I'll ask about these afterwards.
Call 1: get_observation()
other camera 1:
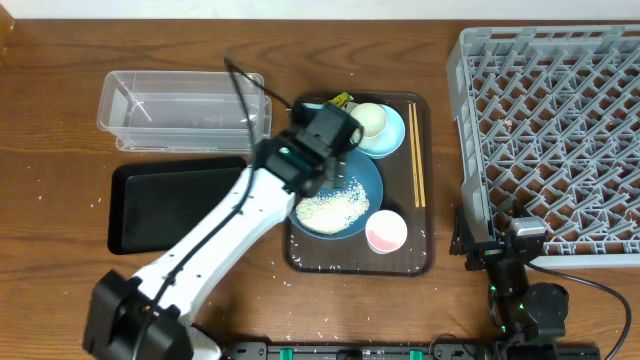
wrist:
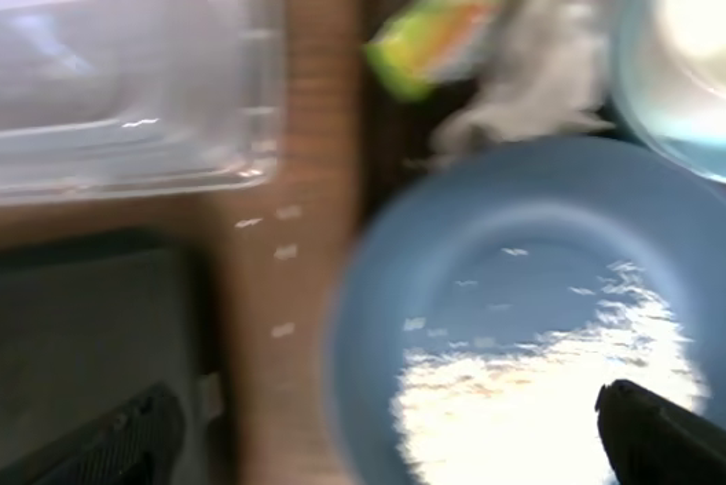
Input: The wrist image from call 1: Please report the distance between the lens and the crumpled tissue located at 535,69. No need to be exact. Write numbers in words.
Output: One hundred ninety-six millimetres.
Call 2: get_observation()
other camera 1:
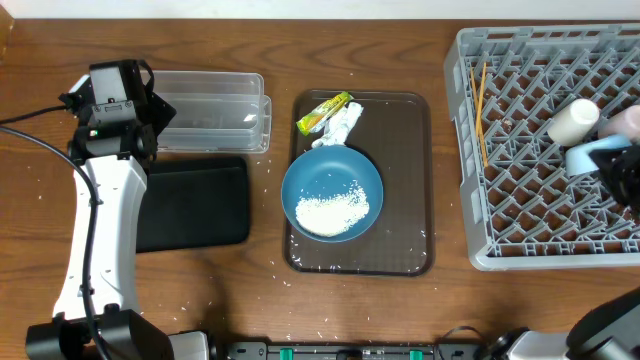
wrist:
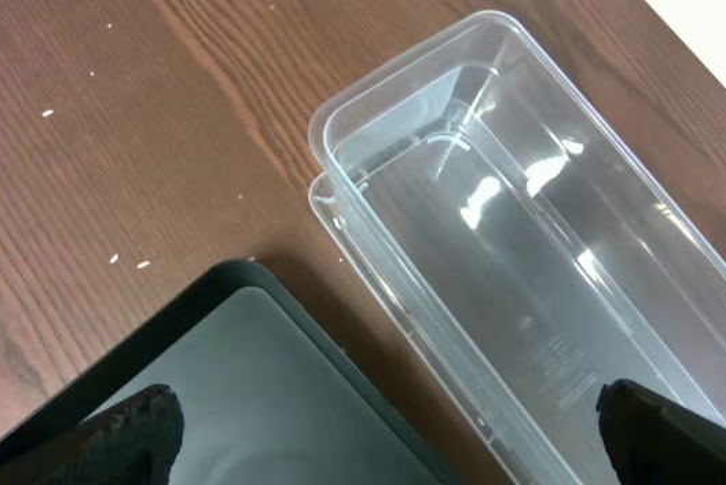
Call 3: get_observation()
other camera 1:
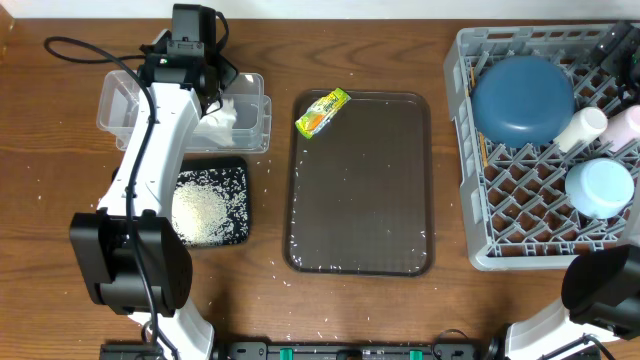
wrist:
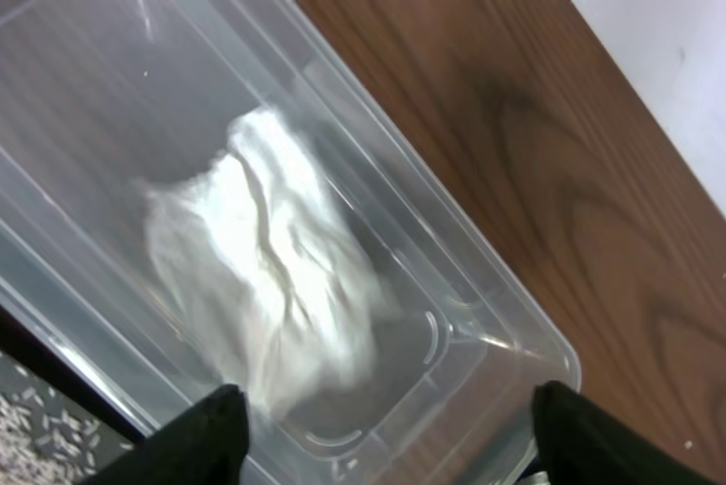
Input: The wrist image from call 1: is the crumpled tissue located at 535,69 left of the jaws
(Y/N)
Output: N.
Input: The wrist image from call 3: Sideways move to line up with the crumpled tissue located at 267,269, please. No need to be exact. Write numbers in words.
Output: Sixty-six millimetres left.
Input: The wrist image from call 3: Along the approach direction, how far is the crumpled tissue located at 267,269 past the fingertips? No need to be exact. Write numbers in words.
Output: One hundred forty-six millimetres.
